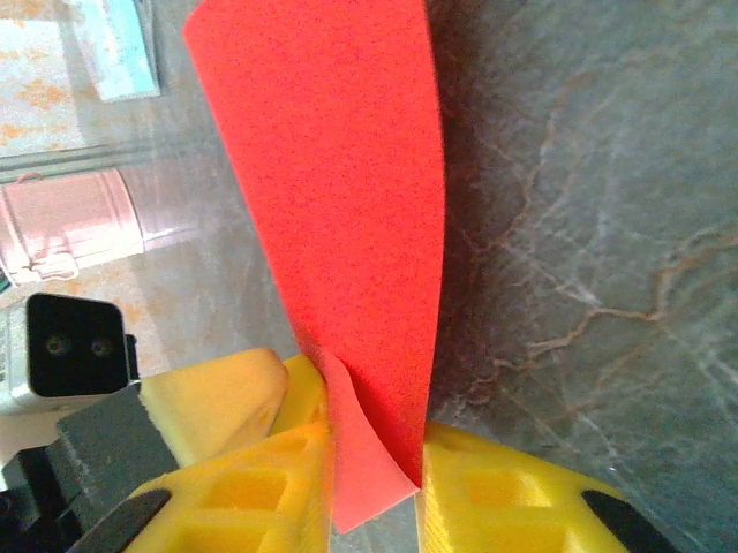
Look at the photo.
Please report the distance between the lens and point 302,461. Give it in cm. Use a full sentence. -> From the viewpoint of this photo, point 302,461 is 7.2 centimetres away.
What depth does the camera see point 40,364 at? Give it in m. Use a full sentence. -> The camera is separated from point 40,364 by 0.166 metres.
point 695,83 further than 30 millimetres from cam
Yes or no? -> yes
